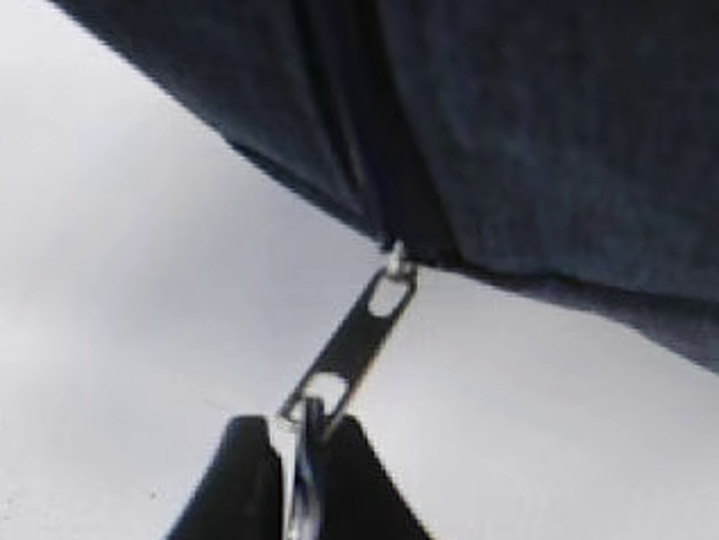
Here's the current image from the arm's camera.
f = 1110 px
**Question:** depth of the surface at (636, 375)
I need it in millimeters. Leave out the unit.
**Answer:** 197

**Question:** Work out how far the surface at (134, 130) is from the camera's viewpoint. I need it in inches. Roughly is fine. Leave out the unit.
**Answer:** 10

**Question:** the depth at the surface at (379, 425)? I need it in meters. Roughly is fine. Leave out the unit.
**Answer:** 0.21

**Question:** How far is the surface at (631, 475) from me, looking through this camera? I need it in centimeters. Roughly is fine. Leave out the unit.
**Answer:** 19

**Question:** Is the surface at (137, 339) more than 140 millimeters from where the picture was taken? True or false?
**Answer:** True.

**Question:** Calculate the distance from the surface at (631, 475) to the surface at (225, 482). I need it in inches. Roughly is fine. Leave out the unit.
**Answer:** 4

